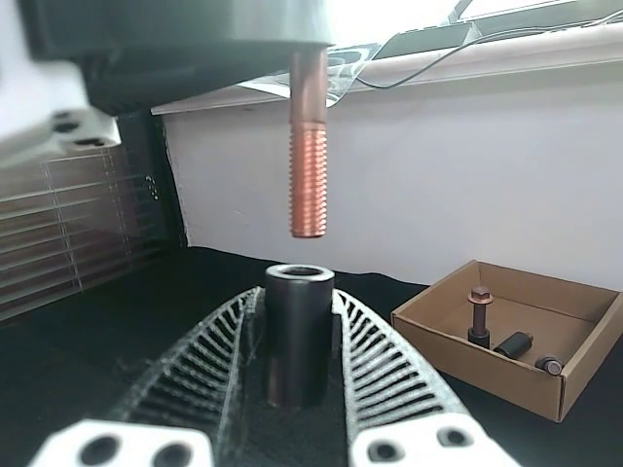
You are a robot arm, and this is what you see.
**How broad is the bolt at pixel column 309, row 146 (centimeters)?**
Best guess: 1.0 centimeters.

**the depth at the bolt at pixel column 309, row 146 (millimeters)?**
Around 123 millimeters.

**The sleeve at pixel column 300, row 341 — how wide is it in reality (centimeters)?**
The sleeve at pixel column 300, row 341: about 1.9 centimeters.

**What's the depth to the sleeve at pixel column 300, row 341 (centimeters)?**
Around 12.6 centimeters.

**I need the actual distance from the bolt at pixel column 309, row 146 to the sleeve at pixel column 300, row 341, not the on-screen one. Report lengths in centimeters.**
It's about 5.5 centimeters.

